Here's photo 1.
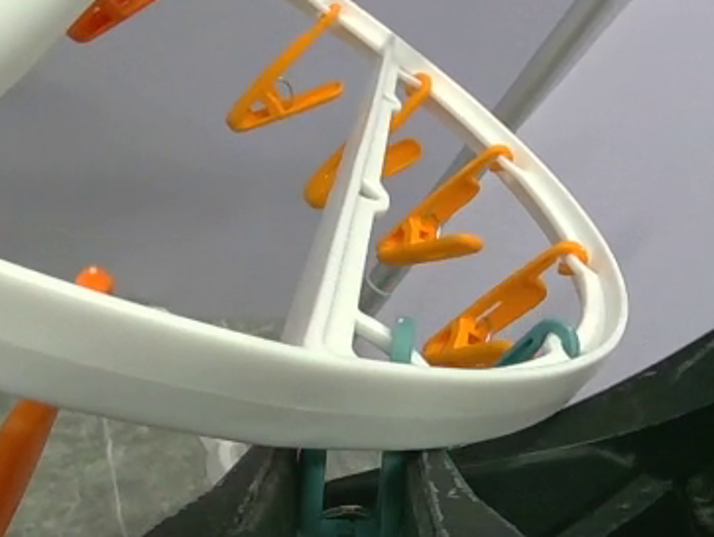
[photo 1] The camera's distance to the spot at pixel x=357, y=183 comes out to eighteen centimetres.
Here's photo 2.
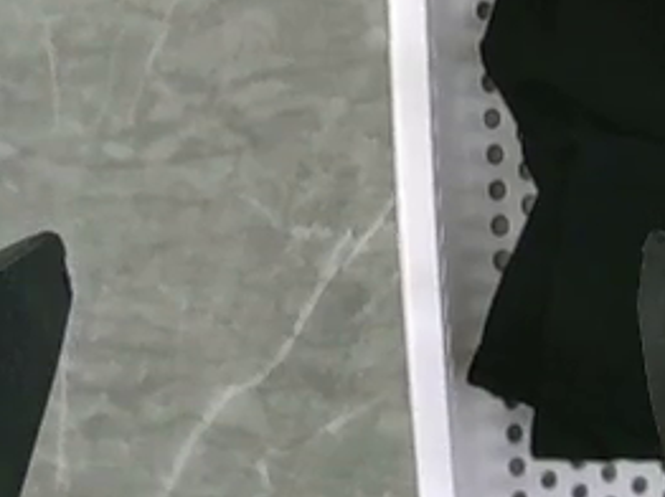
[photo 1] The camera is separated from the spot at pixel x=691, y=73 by seventy-six centimetres.
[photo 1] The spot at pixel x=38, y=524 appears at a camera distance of fifty-five centimetres.
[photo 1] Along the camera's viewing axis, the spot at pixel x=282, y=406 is eleven centimetres out.
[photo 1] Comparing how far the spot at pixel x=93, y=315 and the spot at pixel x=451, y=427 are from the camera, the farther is the spot at pixel x=451, y=427.
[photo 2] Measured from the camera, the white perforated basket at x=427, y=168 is twenty-four centimetres away.
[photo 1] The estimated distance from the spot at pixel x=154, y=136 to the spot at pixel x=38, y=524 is thirty-one centimetres.
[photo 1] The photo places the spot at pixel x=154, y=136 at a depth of sixty-four centimetres.
